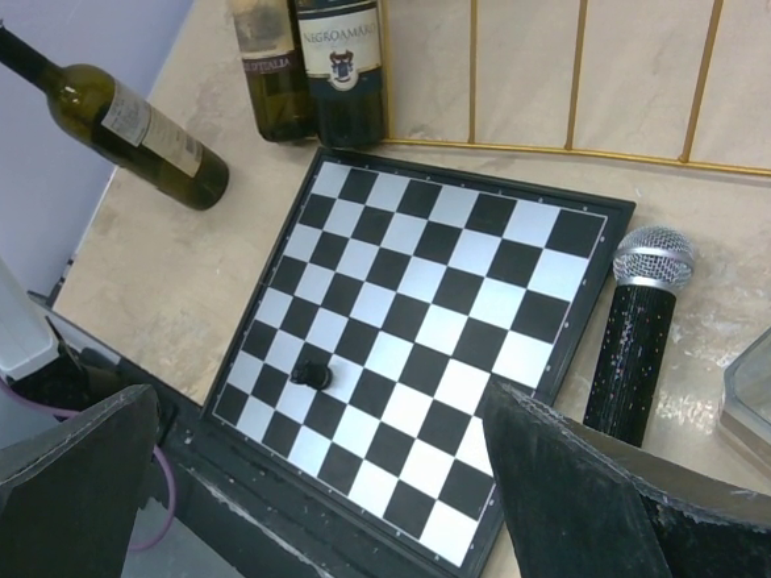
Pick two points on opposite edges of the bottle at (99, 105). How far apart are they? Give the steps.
Real size ≈ 7.0 cm
Edge pixels: (77, 140), (115, 80)
Apparent size = √((115 − 77)² + (140 − 80)²) = 71 px
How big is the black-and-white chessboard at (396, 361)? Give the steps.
Real size ≈ 30.7 cm
Edge pixels: (337, 502), (476, 175)
Apparent size = √((476 − 337)² + (502 − 175)²) = 355 px
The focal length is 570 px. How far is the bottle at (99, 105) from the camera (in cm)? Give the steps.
Distance = focal length × real size / apparent size = 570 × 7.0 / 71 = 56.2 cm
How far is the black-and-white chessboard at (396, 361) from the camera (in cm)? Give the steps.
Distance = focal length × real size / apparent size = 570 × 30.7 / 355 = 49.3 cm
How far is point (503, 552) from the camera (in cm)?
42.5
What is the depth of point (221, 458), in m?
0.58
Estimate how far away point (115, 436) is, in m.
0.12
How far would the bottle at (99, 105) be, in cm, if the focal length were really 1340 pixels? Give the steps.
Distance = focal length × real size / apparent size = 1340 × 7.0 / 71 = 132.1 cm
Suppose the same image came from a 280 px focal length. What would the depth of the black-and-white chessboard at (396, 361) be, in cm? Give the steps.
Distance = focal length × real size / apparent size = 280 × 30.7 / 355 = 24.2 cm
